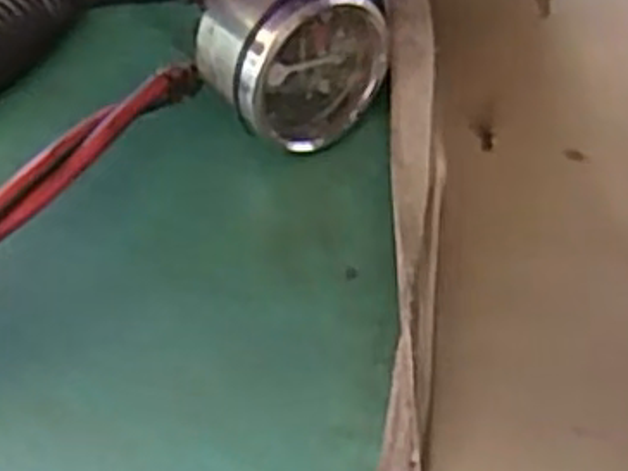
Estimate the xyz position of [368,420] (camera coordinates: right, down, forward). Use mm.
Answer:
(15, 50, 267)

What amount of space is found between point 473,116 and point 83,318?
0.145 meters

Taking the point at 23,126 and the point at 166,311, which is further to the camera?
the point at 23,126

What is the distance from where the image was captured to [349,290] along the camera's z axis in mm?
292

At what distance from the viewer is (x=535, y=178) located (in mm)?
318

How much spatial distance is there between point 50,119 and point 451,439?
17.3 cm

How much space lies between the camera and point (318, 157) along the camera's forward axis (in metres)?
0.326

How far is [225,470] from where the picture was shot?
259 millimetres

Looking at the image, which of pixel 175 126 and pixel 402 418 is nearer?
pixel 402 418

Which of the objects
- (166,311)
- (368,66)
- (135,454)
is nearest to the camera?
(135,454)

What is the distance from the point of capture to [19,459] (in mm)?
259

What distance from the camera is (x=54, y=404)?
0.267m

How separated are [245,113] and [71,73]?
74 millimetres

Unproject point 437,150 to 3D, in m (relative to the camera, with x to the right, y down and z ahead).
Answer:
(0.040, -0.028, 0.324)

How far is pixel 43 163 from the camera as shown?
287mm

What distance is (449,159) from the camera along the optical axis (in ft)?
1.057

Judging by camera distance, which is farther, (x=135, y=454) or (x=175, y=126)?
(x=175, y=126)

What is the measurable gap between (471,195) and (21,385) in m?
0.147

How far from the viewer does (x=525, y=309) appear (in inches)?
11.18

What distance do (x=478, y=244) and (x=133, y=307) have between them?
105mm

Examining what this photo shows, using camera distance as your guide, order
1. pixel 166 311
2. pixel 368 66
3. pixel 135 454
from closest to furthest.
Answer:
pixel 135 454
pixel 166 311
pixel 368 66

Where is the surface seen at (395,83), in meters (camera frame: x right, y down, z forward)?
(0.028, -0.052, 0.339)

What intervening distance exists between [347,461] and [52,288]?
0.099 metres
